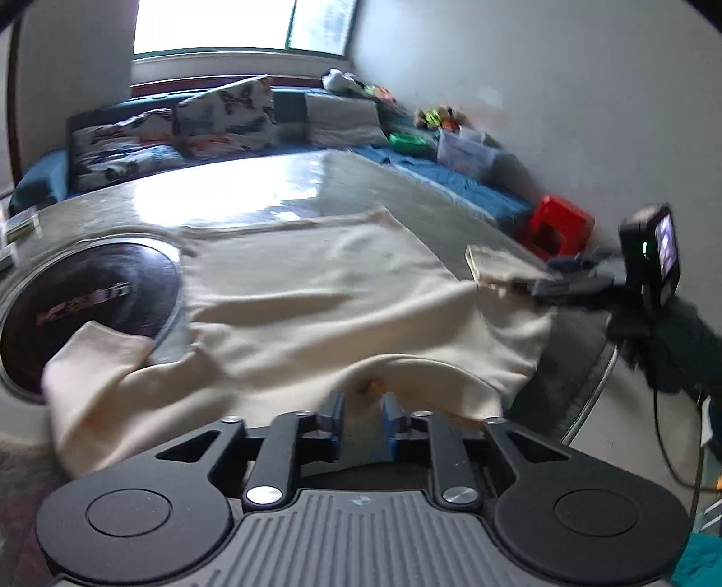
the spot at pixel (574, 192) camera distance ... 1.645 metres
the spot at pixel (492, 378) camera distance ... 0.244 metres
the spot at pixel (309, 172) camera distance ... 0.585 metres
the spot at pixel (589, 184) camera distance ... 1.548 metres
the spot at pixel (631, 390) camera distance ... 1.336 metres
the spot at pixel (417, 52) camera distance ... 2.049 metres
